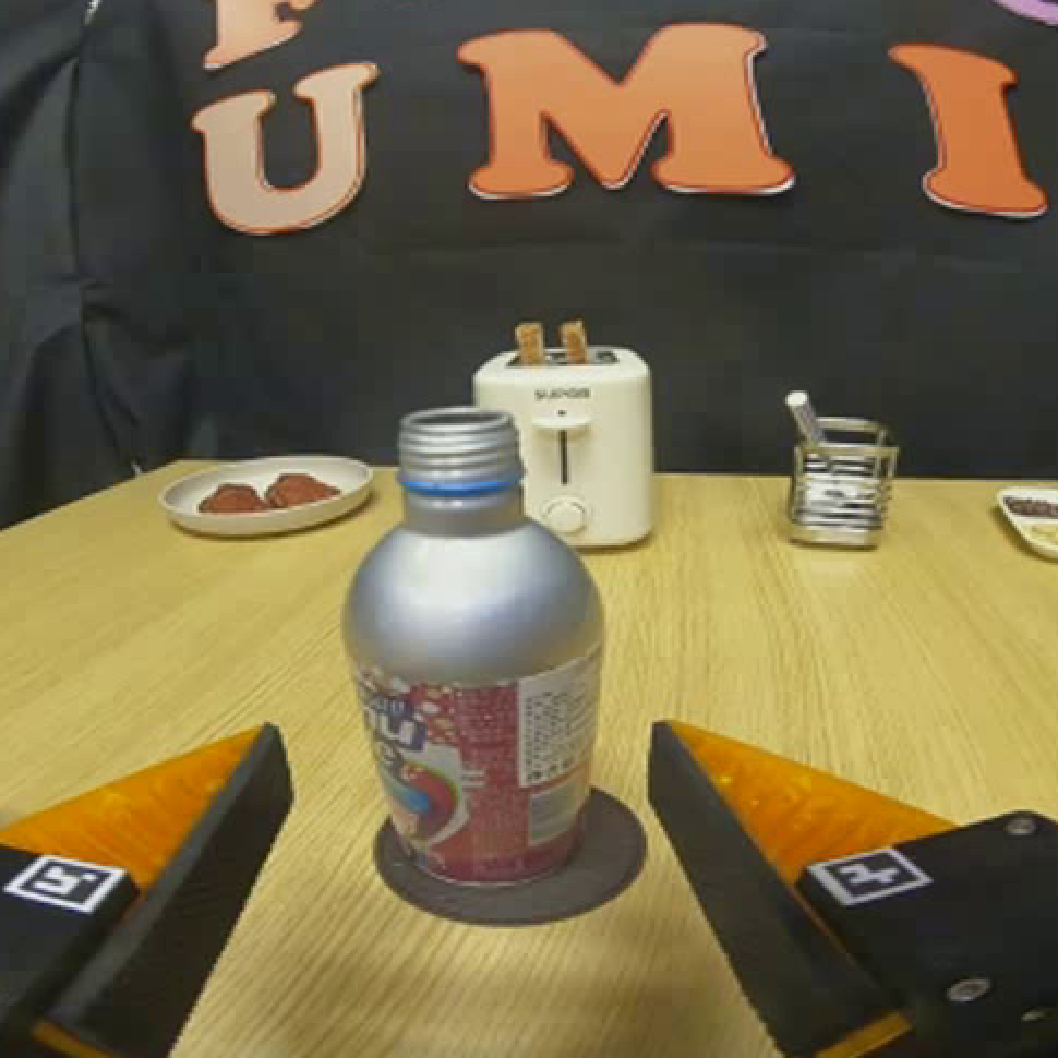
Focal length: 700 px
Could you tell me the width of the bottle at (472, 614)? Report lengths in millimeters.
around 65 millimeters
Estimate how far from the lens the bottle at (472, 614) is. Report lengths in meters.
around 0.164 meters
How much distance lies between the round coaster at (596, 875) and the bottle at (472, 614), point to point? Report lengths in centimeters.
around 14.4 centimeters
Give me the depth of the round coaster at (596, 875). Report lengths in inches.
around 8.3 inches
